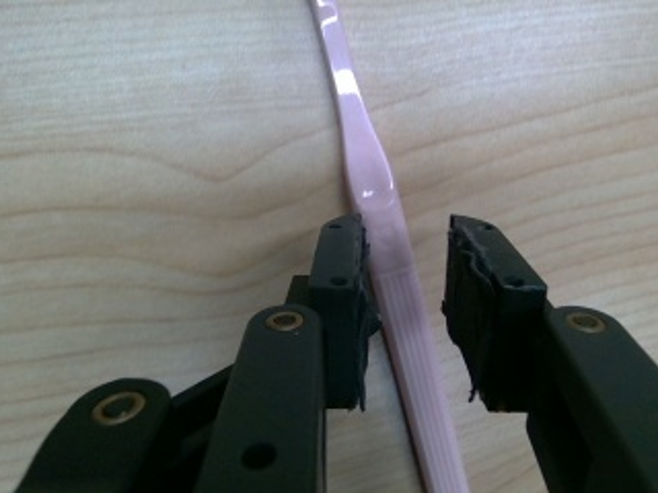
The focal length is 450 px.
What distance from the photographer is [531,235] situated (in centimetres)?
12.5

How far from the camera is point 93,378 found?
12.0 cm

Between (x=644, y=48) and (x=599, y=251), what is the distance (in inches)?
2.34

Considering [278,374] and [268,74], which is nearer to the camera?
[278,374]

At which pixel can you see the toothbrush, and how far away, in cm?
(379, 204), 11.7 cm

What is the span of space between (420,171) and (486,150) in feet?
0.064

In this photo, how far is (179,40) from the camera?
4.27 inches

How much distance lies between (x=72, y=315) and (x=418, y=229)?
0.301ft

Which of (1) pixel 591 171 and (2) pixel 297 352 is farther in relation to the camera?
(1) pixel 591 171

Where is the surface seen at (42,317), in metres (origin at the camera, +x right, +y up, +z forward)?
(-0.071, -0.018, 0.116)

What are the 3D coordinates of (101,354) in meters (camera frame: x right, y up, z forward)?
(-0.058, -0.028, 0.119)

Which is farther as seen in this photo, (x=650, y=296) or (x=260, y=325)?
(x=650, y=296)

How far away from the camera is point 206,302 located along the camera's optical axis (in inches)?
4.71

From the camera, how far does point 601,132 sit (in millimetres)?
122

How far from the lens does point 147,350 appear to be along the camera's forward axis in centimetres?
12.0

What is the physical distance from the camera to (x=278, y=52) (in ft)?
0.365

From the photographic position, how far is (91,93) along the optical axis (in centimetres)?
10.9

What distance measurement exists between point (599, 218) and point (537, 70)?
4.7cm
